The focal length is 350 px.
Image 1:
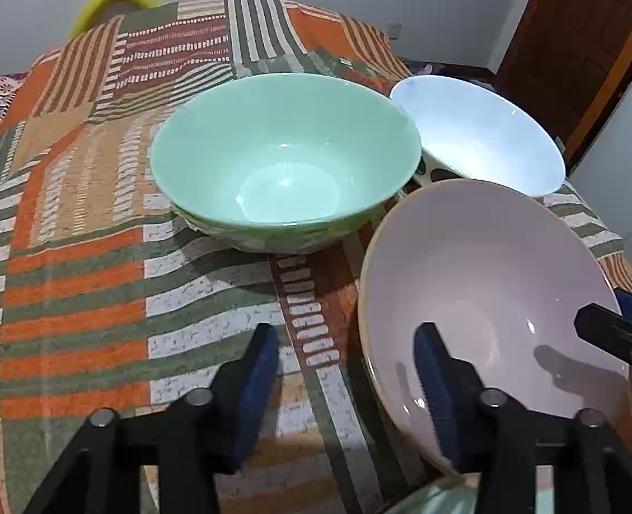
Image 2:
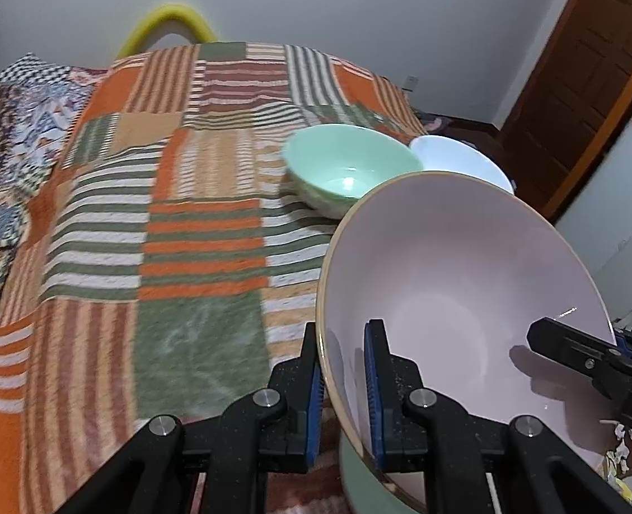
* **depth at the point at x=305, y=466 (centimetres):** 6.9
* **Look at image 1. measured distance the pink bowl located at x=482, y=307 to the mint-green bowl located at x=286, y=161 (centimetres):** 15.4
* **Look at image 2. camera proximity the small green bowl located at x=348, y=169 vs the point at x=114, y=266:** point at x=114, y=266
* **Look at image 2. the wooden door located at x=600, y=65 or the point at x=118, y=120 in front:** point at x=118, y=120
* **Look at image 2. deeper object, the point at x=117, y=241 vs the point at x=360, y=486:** point at x=117, y=241
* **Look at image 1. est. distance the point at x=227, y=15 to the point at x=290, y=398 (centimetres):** 59.2
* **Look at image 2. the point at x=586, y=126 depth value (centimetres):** 137.1
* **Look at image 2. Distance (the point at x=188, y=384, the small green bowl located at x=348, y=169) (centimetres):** 28.1
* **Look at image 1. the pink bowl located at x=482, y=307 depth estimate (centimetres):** 18.3
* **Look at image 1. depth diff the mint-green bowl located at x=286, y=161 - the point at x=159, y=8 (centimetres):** -24.1
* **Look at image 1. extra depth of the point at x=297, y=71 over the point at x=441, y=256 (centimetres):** 20.0
